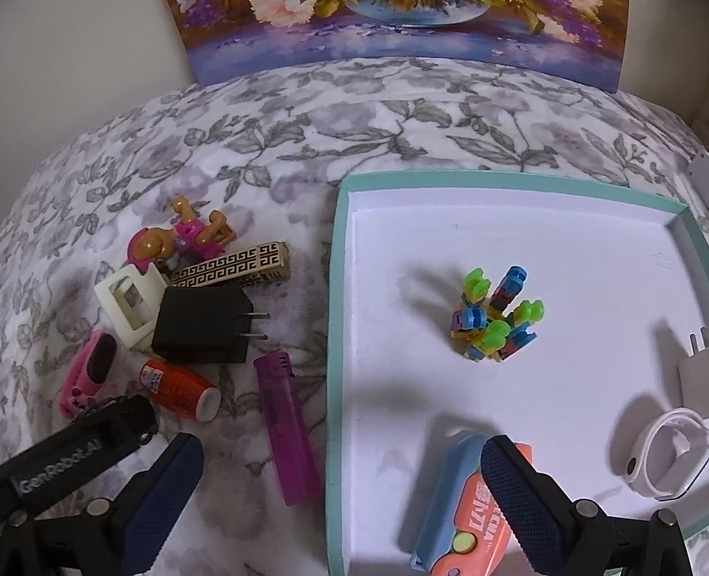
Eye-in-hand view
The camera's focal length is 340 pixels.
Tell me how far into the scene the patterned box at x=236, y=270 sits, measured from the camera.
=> 7.8 inches.
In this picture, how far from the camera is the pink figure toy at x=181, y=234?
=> 8.2 inches.
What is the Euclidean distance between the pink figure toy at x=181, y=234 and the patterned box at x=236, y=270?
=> 2.2 inches.
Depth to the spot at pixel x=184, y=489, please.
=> 3.1 inches.
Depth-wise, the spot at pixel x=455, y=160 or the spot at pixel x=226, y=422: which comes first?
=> The spot at pixel x=226, y=422.
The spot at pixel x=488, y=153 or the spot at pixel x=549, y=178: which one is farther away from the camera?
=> The spot at pixel x=488, y=153.
